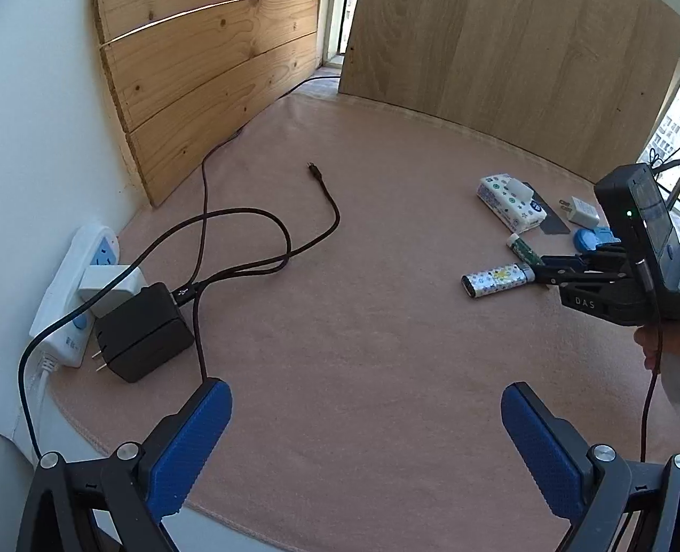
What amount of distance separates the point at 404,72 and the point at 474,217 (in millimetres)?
294

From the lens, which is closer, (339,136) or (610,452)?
(610,452)

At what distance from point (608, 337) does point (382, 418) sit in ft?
0.857

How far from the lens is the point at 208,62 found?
291 mm

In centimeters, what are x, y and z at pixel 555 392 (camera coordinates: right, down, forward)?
(18.2, 10.0, 22.3)

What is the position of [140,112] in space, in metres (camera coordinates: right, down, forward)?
(-0.188, -0.151, 0.236)

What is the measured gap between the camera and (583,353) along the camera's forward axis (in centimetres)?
24.7

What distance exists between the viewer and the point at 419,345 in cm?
24.5

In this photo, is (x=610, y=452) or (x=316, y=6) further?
(x=316, y=6)

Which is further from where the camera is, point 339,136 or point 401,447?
point 339,136

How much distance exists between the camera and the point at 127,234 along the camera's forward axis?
11.19 inches

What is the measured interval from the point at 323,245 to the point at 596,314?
9.40 inches

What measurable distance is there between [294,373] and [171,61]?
0.312 metres

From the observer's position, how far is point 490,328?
258 mm

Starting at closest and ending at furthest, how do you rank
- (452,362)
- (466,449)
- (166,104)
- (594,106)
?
(466,449) < (452,362) < (166,104) < (594,106)

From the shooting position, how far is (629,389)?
222 mm

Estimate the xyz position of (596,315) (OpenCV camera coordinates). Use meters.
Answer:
(0.194, 0.029, 0.192)

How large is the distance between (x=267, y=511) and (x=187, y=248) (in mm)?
230

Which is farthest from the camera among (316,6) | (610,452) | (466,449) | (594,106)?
(316,6)

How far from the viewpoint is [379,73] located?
0.467m

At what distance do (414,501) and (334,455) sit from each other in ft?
0.206

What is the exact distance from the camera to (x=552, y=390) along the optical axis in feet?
0.736

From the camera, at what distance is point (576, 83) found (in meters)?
0.356
